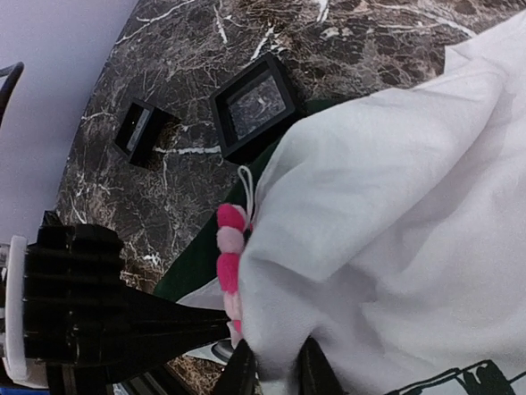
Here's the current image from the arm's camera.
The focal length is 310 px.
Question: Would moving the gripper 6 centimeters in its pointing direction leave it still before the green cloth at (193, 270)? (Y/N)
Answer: Y

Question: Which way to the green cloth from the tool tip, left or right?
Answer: left

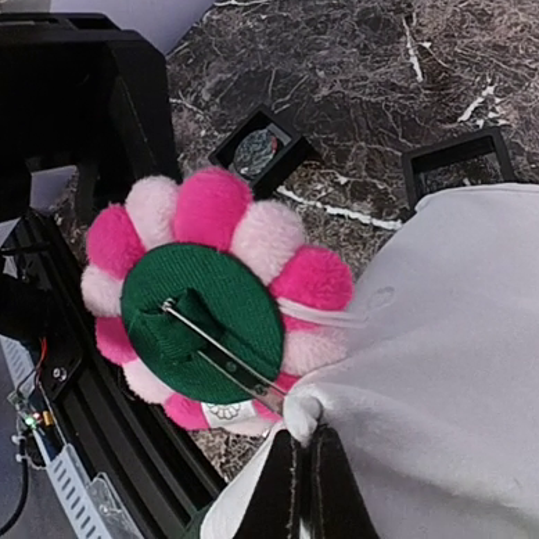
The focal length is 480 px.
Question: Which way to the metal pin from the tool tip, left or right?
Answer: left

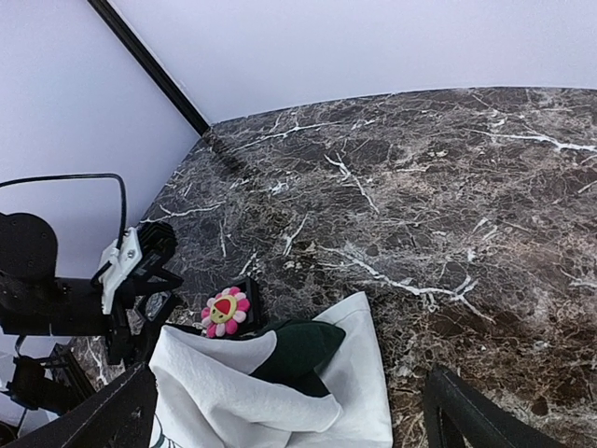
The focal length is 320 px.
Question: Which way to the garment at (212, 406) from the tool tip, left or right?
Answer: left

